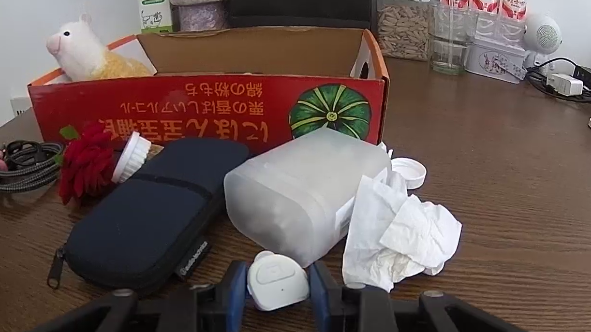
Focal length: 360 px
If a cloth were dragged sideways across the view toward the left, which would be the final one it met, the white lid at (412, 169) or the plush alpaca? Answer in JSON.
Answer:
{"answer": "the plush alpaca"}
Suppose the camera were aimed squarely at the white lid. Which way, right or left, should it pan to center the plush alpaca? Answer in JSON.
Answer:
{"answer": "left"}
Picture a shutter sliding down over the image from the top. Which gets covered first: the plush alpaca or the dark zip pouch? Answer in JSON.
Answer:
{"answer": "the plush alpaca"}
Would the dark zip pouch need a longer hook than the white lid to pull it in to the camera? Answer in JSON.
Answer:
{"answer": "no"}
Would the centre of the photo get closer to the dark zip pouch if the dark zip pouch were nudged slightly rightward? Answer in JSON.
Answer:
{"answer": "yes"}
Someone facing the camera is told to glance toward the dark zip pouch. With 12 o'clock straight ahead, should they glance nearer 9 o'clock or 3 o'clock? Answer in JSON.
Answer:
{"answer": "3 o'clock"}
